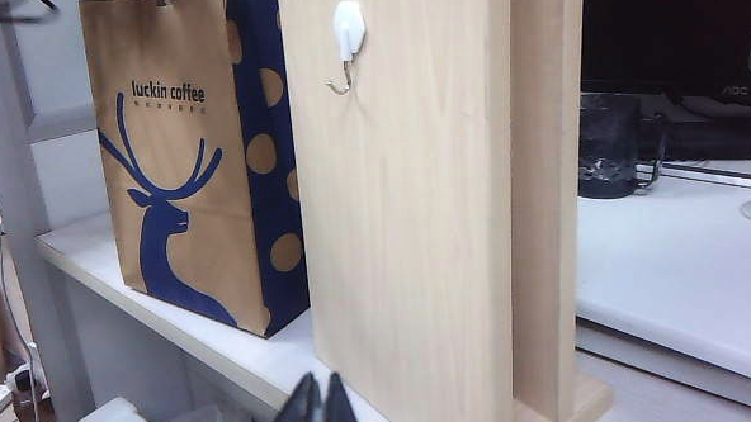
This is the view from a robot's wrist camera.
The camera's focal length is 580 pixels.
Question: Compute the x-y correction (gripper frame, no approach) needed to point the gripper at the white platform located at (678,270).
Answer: right: 238 millimetres / down: 230 millimetres

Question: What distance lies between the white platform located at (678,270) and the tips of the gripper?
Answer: 434 millimetres

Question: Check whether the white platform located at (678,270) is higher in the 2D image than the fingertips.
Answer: yes

